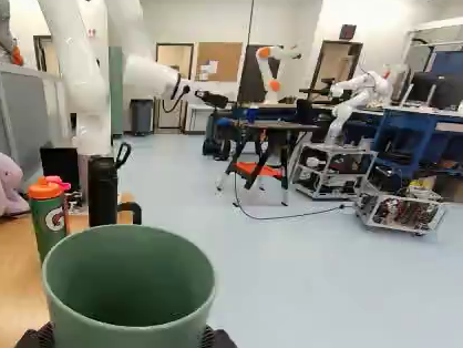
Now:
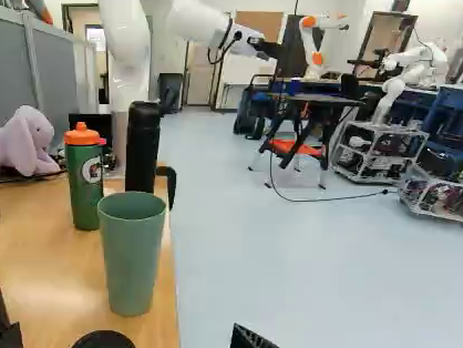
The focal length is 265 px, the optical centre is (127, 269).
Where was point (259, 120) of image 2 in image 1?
[225, 142]
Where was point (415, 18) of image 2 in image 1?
[361, 45]
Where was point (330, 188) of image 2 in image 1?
[292, 205]
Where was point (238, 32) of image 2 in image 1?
[187, 86]
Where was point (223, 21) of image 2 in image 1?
[172, 77]
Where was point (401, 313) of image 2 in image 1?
[360, 323]
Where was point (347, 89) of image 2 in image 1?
[301, 114]
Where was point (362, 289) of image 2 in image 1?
[324, 302]
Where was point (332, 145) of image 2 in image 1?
[291, 166]
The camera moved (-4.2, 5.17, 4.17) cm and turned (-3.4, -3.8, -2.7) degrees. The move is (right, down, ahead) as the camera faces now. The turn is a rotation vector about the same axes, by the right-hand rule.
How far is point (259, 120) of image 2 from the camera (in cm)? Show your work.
In image 1: (225, 142)
Lens distortion: small
With the camera's turn undone = (225, 142) rotated by (3.4, 3.8, 2.7) degrees = (256, 124)
Shift in y = 124 − 120 = 4 px, too small to triangulate
Estimated depth ≈ 481.8 cm
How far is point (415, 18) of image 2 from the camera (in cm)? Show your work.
In image 1: (361, 45)
Lens distortion: too large to triangulate
Estimated depth ≈ 511.1 cm
